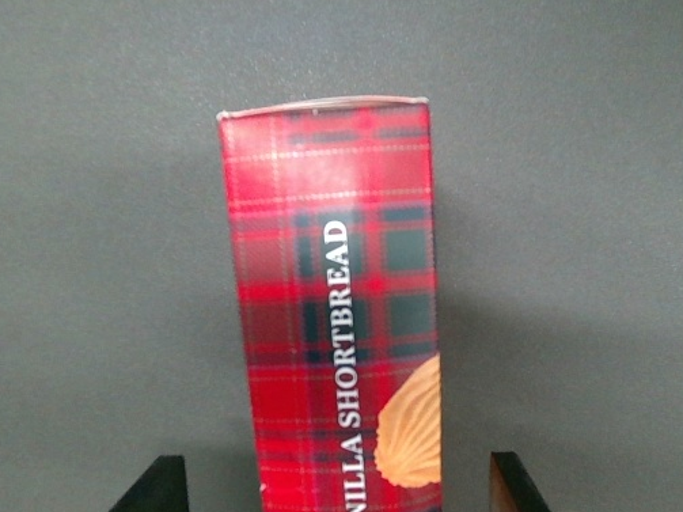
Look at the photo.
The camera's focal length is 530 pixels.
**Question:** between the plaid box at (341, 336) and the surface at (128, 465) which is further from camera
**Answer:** the surface at (128, 465)

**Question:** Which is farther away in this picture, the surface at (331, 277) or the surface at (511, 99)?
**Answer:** the surface at (511, 99)

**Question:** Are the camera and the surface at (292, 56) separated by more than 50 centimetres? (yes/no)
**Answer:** no

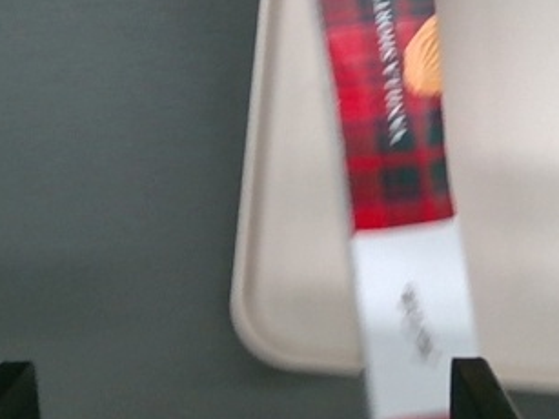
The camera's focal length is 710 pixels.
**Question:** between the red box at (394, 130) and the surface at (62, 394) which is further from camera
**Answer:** the surface at (62, 394)

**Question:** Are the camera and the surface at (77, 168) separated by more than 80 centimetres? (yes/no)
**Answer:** no

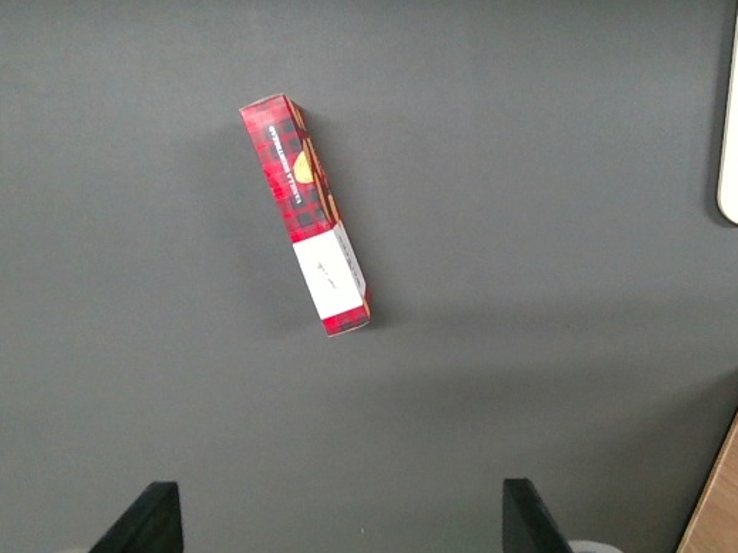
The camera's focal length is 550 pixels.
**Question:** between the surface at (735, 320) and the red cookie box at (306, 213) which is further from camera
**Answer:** the surface at (735, 320)

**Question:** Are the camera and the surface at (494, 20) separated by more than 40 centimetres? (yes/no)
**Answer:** yes

